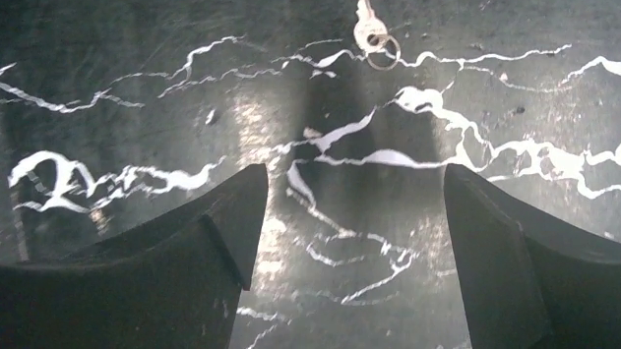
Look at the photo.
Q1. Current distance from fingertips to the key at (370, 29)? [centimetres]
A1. Distance is 6.6 cm.

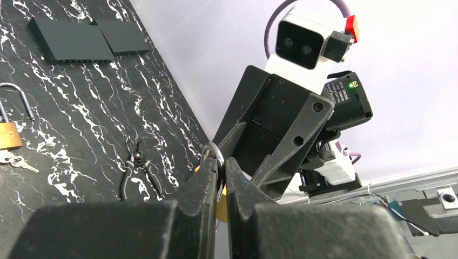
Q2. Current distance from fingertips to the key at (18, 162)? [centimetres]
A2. Distance is 43.8 cm.

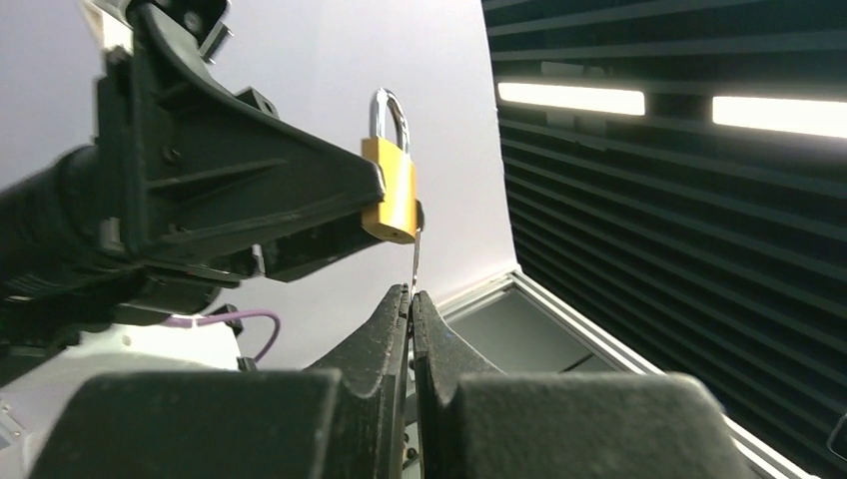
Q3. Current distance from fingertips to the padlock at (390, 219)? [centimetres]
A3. Distance is 2.7 cm.

